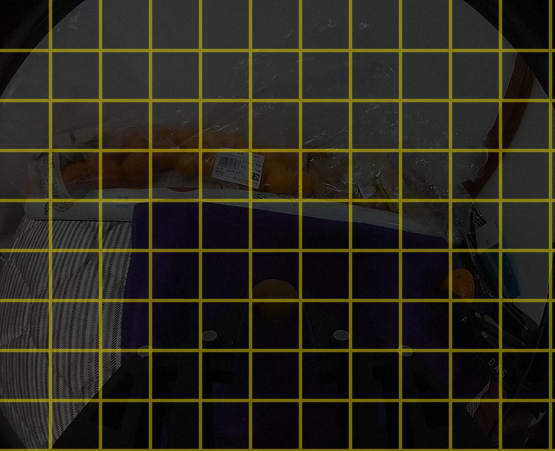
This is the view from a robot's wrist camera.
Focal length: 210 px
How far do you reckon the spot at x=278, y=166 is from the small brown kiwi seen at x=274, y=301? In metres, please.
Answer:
0.164 metres
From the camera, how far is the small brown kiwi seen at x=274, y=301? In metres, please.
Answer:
0.107 metres
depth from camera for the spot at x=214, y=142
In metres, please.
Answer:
0.221 metres
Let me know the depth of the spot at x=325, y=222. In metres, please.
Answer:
0.185 metres
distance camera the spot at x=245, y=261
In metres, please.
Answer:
0.167 metres
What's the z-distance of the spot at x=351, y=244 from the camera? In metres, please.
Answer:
0.197 metres
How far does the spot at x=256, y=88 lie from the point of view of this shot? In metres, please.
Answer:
0.193 metres
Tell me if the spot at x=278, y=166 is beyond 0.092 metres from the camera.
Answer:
Yes
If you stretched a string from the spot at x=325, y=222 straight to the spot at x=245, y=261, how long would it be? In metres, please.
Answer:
0.078 metres
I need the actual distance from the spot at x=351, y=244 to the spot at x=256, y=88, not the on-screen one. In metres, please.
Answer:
0.198 metres
